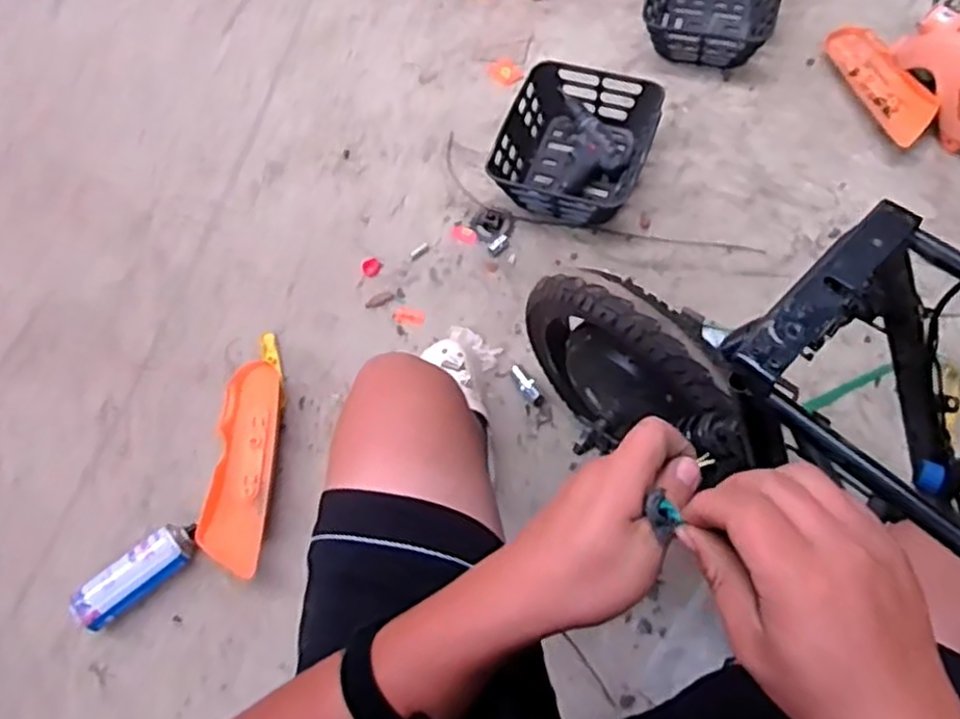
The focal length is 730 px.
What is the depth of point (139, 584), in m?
1.077
